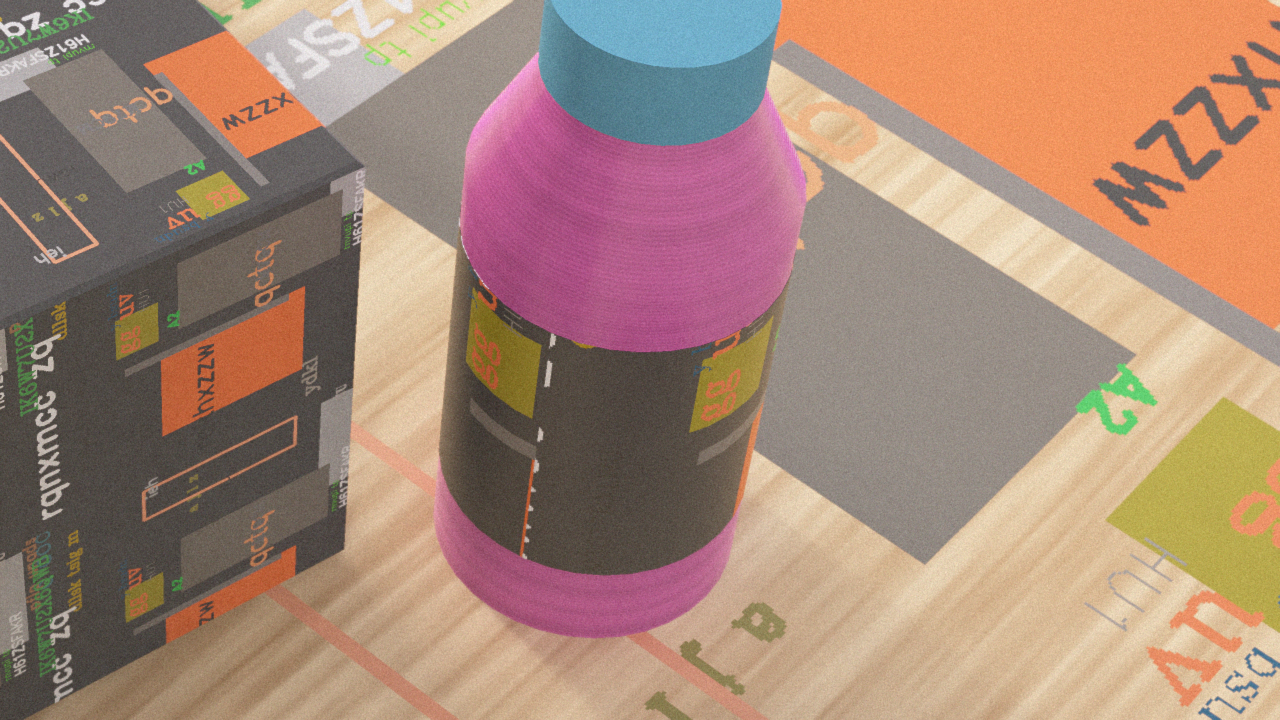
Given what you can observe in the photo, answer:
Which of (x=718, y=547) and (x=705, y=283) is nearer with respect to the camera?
(x=705, y=283)

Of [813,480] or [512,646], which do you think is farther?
[813,480]

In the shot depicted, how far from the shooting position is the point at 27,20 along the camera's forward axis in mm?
368

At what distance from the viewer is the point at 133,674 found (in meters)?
0.40

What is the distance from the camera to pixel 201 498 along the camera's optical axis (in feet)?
1.25

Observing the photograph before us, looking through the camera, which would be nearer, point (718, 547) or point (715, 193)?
point (715, 193)

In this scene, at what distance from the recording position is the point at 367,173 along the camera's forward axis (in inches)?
18.58

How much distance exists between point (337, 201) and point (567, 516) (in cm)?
6.0

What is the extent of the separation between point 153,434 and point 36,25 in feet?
0.19

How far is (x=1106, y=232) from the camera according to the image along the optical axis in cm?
48.3

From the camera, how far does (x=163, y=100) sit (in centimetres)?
36.1

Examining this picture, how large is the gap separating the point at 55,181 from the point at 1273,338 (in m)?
0.22

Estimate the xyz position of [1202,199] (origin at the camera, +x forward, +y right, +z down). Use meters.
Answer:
(0.492, 0.100, -0.029)

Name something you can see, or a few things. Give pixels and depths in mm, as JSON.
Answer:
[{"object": "bottle", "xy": [616, 313], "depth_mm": 359}]

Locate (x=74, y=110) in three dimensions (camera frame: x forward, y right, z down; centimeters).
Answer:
(35.7, -7.3, -3.2)

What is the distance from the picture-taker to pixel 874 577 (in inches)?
16.66

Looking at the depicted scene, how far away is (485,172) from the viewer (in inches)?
14.33

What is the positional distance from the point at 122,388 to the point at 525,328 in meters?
0.05
